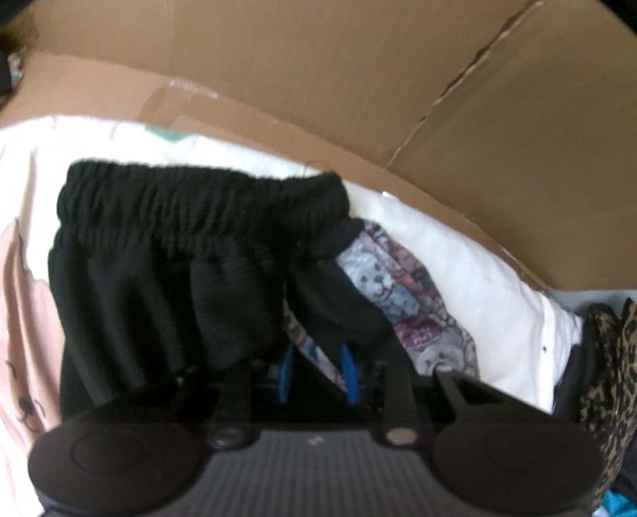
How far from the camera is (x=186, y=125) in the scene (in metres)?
0.189

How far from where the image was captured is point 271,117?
207mm

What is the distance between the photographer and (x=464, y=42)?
12.1 cm

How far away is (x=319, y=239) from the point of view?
0.150 metres

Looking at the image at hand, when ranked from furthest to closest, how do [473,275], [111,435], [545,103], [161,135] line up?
[473,275] > [161,135] > [545,103] > [111,435]

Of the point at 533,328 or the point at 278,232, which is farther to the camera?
the point at 533,328

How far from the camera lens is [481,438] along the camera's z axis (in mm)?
53

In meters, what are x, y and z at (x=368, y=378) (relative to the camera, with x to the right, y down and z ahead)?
(0.016, 0.036, 0.096)

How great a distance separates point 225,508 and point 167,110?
25.7 cm

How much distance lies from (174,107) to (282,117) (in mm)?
93

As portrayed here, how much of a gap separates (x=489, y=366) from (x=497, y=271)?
7.8 cm

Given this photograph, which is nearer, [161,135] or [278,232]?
[278,232]

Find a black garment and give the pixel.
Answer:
[179,246]

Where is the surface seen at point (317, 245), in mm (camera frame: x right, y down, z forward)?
(-3, -15, 150)

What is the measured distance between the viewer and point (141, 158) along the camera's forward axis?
0.153m

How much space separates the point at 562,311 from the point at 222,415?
0.332 m

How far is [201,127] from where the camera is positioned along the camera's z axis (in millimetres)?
192

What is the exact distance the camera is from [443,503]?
3.7 cm
